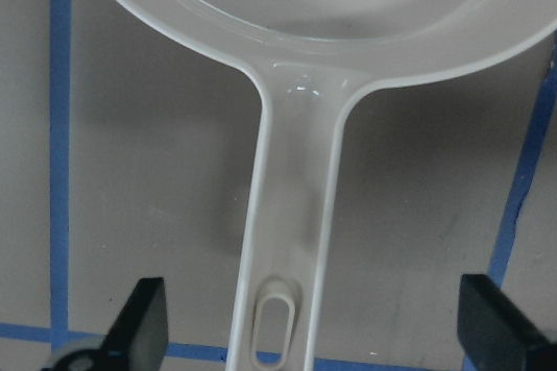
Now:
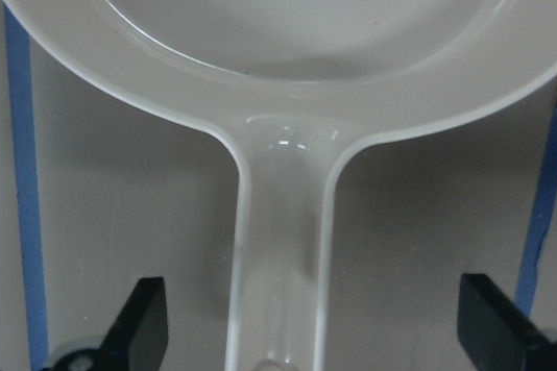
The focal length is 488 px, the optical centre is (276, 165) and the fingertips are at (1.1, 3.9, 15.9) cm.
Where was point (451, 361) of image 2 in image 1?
[432, 306]
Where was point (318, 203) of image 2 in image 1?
[328, 143]
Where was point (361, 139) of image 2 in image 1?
[369, 84]
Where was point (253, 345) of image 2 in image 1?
[266, 266]
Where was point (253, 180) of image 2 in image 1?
[274, 115]
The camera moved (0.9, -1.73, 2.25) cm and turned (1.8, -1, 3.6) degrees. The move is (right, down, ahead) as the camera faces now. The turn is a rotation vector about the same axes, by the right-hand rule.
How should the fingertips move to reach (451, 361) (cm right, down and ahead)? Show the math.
Match in image 1: (432, 306)
Lens distortion: small
With the camera's turn undone = (432, 306) rotated by (-1.8, 1, -3.6) degrees = (452, 313)
Parallax in y = 313 - 361 = -48 px
Pixels from centre = 313 - 165 = 148 px
Depth = (focal length × move down - pixels from centre × move ahead) / parallax = (488 × (-1.73) - 148 × 2.25) / (-48) = (-844.24 - 333) / (-48) = -1177.24 / (-48) = 24.5 cm
Right of the camera = (x - centre x) × depth / focal length = (451 - 276) × 24.5 / 488 = 8.8 cm
Down from the camera = (y - centre y) × depth / focal length = (361 - 165) × 24.5 / 488 = 9.8 cm
Offset = (right, down, depth) - fingertips = (8.8, 9.8, 24.5) - (1.1, 3.9, 15.9) = (7.7, 5.9, 8.6) cm
If I closed now, would that point be between the fingertips? no
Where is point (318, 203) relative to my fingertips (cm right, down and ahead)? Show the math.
Match in image 1: (328, 143)
Lens distortion: small
With the camera's turn undone = (328, 143) rotated by (-1.8, 1, -3.6) degrees = (336, 155)
Parallax in y = 155 - 203 = -48 px
Pixels from centre = 155 - 165 = -10 px
Depth = (focal length × move down - pixels from centre × move ahead) / parallax = (488 × (-1.73) - (-10) × 2.25) / (-48) = (-844.24 - (-22.5)) / (-48) = -821.74 / (-48) = 17.1 cm
Right of the camera = (x - centre x) × depth / focal length = (318 - 276) × 17.1 / 488 = 1.5 cm
Down from the camera = (y - centre y) × depth / focal length = (203 - 165) × 17.1 / 488 = 1.3 cm
Offset = (right, down, depth) - fingertips = (1.5, 1.3, 17.1) - (1.1, 3.9, 15.9) = (0.4, -2.6, 1.2) cm
If I closed now, would that point be between the fingertips? no
